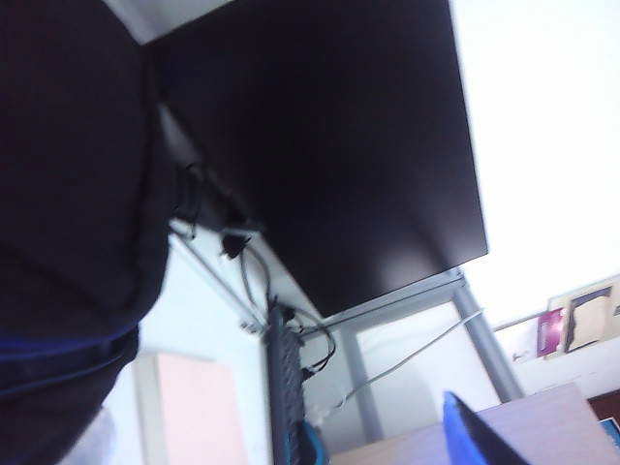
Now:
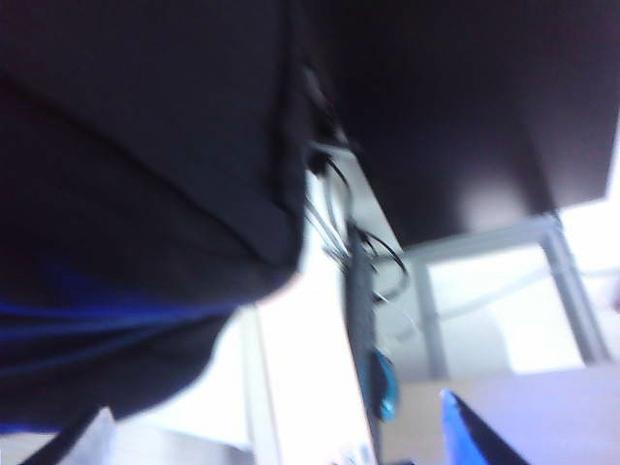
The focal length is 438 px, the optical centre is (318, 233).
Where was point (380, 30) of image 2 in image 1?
[259, 129]
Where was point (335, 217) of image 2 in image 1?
[254, 296]
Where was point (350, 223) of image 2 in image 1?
[271, 300]
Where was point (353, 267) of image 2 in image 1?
[273, 338]
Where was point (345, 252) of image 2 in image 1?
[265, 325]
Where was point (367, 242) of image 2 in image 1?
[293, 317]
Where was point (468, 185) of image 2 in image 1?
[365, 251]
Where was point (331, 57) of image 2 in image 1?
[223, 153]
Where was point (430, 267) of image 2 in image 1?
[356, 334]
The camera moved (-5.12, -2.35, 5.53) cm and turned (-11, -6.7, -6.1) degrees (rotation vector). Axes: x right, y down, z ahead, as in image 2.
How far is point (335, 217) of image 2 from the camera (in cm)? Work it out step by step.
Match in image 1: (254, 296)
Lens distortion: small
With the camera's turn undone = (254, 296) rotated by (11, 6.7, 6.1) degrees = (304, 207)
Parallax in x = 304 - 335 = -31 px
Pixels from centre = 304 - 318 = -14 px
Depth = (focal length * move right - pixels from centre * move ahead) / parallax = (438 * (-5.12) - (-14) * 5.53) / (-31) = (-2242.56 - (-77.42)) / (-31) = -2165.14 / (-31) = 69.8 cm
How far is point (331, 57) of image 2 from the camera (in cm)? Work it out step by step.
Match in image 1: (223, 153)
Lens distortion: small
With the camera's turn undone = (223, 153) rotated by (11, 6.7, 6.1) degrees = (286, 57)
Parallax in x = 286 - 331 = -45 px
Pixels from centre = 286 - 318 = -32 px
Depth = (focal length * move right - pixels from centre * move ahead) / parallax = (438 * (-5.12) - (-32) * 5.53) / (-45) = (-2242.56 - (-176.96)) / (-45) = -2065.6 / (-45) = 45.9 cm
